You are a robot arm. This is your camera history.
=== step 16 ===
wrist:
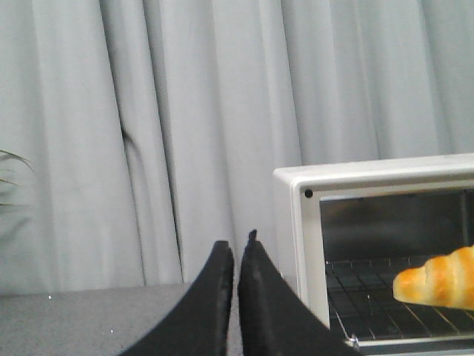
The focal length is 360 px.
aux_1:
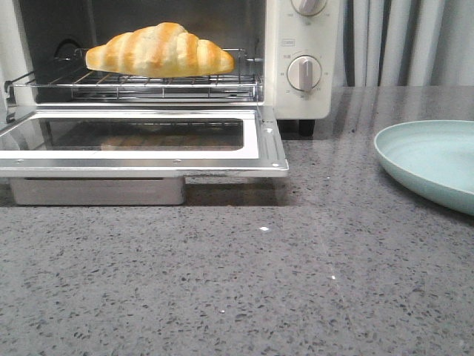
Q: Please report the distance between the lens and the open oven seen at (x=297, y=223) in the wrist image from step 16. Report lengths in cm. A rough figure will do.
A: 34cm
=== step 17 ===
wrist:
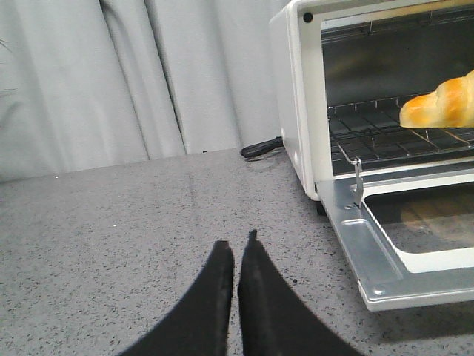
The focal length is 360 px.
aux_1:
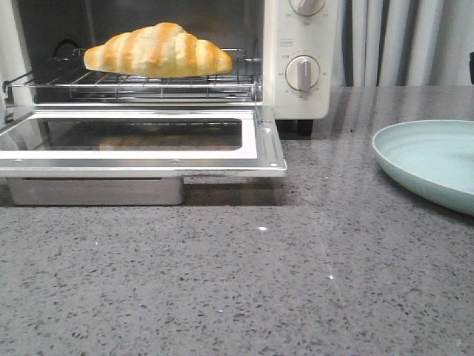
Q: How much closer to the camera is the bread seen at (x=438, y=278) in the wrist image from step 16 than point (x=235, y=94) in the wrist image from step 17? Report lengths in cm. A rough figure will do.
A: 34cm
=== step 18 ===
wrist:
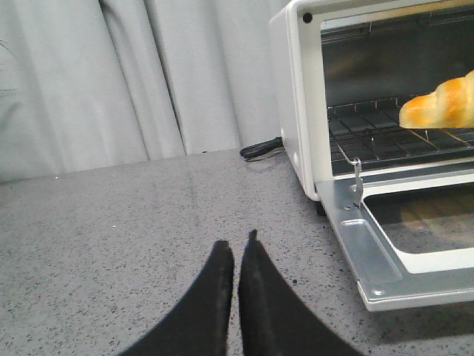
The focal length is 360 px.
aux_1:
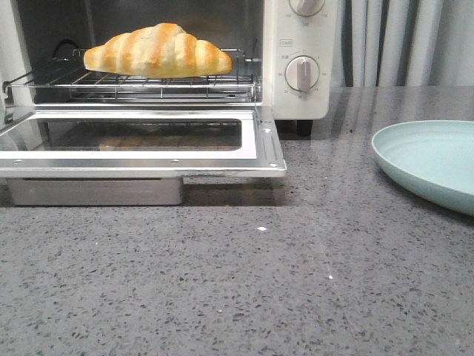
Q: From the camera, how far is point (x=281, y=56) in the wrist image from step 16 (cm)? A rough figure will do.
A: 68cm
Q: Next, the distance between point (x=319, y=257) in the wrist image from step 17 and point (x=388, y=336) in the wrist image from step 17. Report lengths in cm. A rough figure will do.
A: 9cm
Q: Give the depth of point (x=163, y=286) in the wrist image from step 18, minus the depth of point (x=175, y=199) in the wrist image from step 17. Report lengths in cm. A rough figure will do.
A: -18cm
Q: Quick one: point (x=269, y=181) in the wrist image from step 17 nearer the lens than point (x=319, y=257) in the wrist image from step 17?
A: nope
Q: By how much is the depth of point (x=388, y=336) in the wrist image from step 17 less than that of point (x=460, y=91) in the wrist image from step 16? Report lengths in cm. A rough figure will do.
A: 49cm
